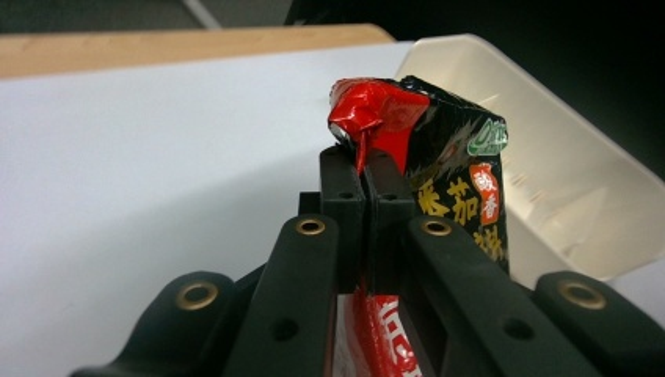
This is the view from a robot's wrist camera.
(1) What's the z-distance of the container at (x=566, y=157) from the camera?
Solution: 33.4 cm
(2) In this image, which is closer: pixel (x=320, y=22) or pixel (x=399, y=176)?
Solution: pixel (x=399, y=176)
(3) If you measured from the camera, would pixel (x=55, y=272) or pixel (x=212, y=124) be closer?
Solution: pixel (x=55, y=272)
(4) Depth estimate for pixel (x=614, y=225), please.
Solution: 30.3 cm
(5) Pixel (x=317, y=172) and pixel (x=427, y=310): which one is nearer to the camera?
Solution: pixel (x=427, y=310)
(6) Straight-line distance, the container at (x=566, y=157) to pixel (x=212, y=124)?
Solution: 33.3 cm
